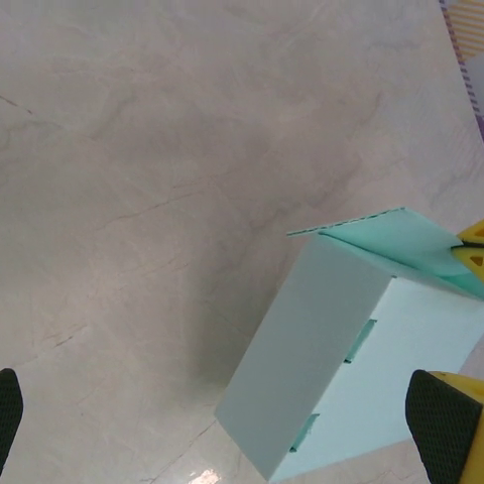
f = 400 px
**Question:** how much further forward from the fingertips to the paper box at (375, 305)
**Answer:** Approx. 5.3 cm.

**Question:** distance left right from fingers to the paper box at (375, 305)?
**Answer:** 6.1 cm right.

